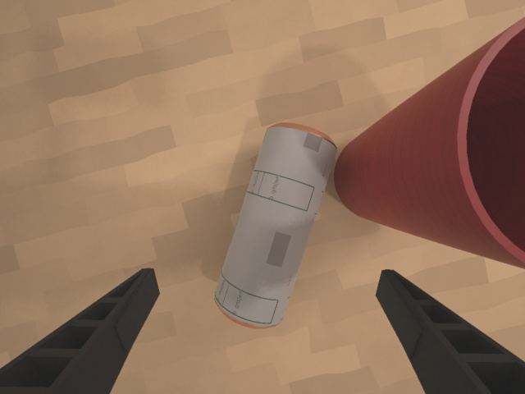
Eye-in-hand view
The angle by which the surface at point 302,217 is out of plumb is 59°.
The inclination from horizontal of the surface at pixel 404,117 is 88°.
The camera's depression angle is 90°.
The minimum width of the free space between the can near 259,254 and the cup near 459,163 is 0.8 centimetres.
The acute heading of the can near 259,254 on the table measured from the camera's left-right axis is 72°.
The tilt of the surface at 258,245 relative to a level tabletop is 16°.
